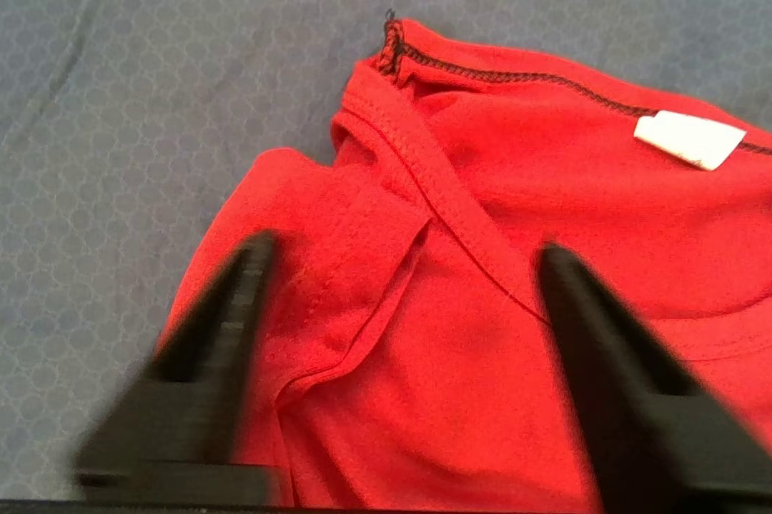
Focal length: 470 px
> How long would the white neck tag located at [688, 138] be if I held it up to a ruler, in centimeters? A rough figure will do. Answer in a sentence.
I'd guess 3 centimeters.
